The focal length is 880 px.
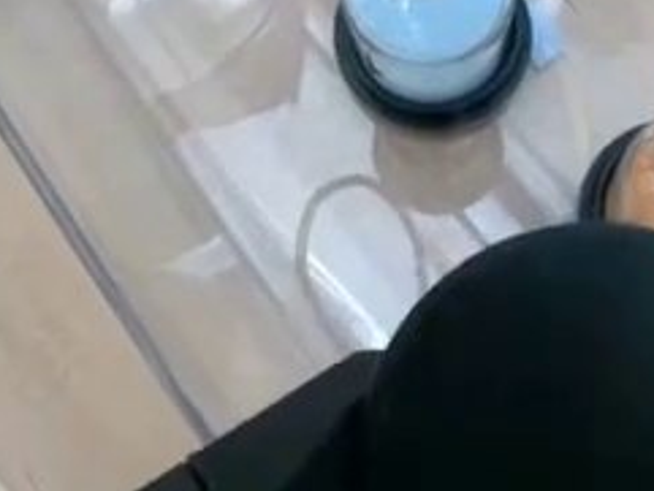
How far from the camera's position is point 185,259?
0.215 metres

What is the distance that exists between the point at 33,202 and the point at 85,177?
0.013 m

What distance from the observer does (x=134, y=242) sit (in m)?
0.218

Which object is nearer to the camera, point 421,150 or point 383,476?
point 383,476

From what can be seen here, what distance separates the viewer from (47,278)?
0.718ft

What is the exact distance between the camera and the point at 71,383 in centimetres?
21.4

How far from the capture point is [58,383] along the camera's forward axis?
214 mm

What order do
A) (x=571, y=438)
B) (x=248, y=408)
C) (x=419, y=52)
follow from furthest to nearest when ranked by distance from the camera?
1. (x=248, y=408)
2. (x=419, y=52)
3. (x=571, y=438)

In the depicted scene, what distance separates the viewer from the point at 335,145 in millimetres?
215

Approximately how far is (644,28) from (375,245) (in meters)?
0.086

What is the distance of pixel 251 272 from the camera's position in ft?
0.698

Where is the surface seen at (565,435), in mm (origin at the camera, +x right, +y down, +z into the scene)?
(22, 18, 80)

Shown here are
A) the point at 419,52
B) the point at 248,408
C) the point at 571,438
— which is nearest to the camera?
the point at 571,438

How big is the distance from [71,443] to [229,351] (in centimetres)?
4.0

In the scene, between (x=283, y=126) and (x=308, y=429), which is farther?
(x=283, y=126)

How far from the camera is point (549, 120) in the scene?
0.209 metres

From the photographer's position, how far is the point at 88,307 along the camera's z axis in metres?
0.217

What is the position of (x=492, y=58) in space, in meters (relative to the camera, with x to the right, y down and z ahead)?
(0.037, -0.042, 0.193)

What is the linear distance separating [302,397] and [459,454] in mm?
19

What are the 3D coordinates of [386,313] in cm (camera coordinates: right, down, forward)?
(1.5, 1.6, 20.7)

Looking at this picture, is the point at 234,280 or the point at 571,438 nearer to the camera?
the point at 571,438

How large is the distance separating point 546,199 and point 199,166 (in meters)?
0.083
